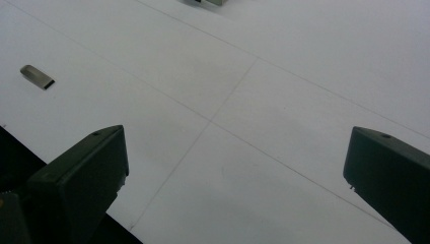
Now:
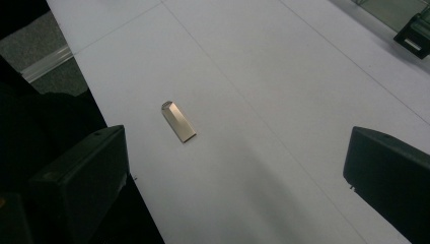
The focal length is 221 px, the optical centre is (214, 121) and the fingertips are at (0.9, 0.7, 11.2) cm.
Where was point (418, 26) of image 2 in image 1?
out of view
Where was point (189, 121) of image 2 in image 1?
[47, 74]
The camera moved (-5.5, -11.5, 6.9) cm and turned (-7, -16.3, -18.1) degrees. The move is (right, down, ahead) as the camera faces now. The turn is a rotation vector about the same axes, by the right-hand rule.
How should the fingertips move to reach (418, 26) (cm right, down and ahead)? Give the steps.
Same point in image 1: out of view, so can't triangulate
Estimated depth ~ 16.0 cm
Right of the camera = (x - centre x) * depth / focal length = (418 - 214) * 16.0 / 221 = 14.8 cm
Down from the camera = (y - centre y) * depth / focal length = (26 - 121) * 16.0 / 221 = -6.9 cm
Offset = (right, down, depth) - fingertips = (14.8, -6.9, 16.0) - (0.9, 0.7, 11.2) = (13.9, -7.6, 4.8) cm
Would closing now pinch that exact spot? no
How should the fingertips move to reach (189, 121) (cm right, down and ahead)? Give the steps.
Same point in image 1: (47, 74)
Lens distortion: small
With the camera's turn undone = (47, 74) rotated by (7, 16.3, 18.1) degrees = (148, 18)
Shift in y = 18 - 121 = -103 px
Pixels from centre = 18 - 121 = -103 px
Depth = (focal length * move down - pixels from centre * move ahead) / shift = (221 * (-11.5) - (-103) * 6.9) / (-103) = (-2541.5 - (-710.7)) / (-103) = -1830.8 / (-103) = 17.8 cm
Right of the camera = (x - centre x) * depth / focal length = (189 - 214) * 17.8 / 221 = -2.0 cm
Down from the camera = (y - centre y) * depth / focal length = (121 - 121) * 17.8 / 221 = 0.0 cm
Offset = (right, down, depth) - fingertips = (-2.0, 0.0, 17.8) - (0.9, 0.7, 11.2) = (-2.9, -0.7, 6.6) cm
Would closing now pinch that exact spot? no
